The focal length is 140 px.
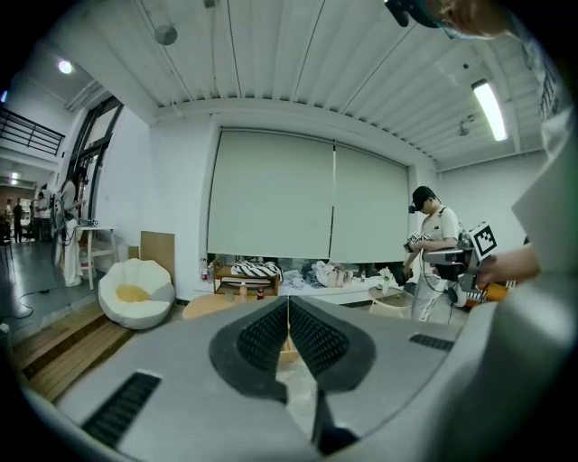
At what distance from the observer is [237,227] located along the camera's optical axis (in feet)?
5.772

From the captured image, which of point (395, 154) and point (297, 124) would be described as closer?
point (297, 124)

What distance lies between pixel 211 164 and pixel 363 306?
313.2 cm

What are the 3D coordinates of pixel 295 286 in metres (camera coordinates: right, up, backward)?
(0.086, -0.722, -1.711)

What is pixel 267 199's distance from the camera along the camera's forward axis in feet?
5.909

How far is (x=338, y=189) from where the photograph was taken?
6.413ft

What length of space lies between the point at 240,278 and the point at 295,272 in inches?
31.33

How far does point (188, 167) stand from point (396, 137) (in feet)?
11.109

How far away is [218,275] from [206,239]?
66.4cm

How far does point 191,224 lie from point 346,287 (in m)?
2.282

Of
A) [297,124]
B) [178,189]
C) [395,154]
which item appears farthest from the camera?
[395,154]

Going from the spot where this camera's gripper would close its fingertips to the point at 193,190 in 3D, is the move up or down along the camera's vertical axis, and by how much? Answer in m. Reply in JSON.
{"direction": "up", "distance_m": 0.557}

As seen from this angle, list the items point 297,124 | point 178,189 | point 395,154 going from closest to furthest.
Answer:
1. point 178,189
2. point 297,124
3. point 395,154

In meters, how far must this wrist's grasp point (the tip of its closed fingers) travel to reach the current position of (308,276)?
2.000

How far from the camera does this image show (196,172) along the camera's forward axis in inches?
56.99

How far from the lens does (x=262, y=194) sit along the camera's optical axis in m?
1.787

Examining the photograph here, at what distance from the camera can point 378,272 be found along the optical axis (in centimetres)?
233.6

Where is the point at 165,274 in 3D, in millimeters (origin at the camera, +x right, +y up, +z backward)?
(-1546, -545, -1325)

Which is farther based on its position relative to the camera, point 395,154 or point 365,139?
point 395,154

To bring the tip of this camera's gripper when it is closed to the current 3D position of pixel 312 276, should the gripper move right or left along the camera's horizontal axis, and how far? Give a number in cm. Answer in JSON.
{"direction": "right", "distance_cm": 33.3}

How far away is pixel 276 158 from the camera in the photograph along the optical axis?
1.790m

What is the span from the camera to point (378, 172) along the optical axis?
6.821ft

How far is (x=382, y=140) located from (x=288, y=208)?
1.988 metres

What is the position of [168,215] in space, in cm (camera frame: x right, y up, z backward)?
(-154.9, 20.8, -141.4)

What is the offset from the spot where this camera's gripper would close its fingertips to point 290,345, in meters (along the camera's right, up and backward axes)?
(0.000, -0.747, -0.686)

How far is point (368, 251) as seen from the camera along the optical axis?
209.8cm
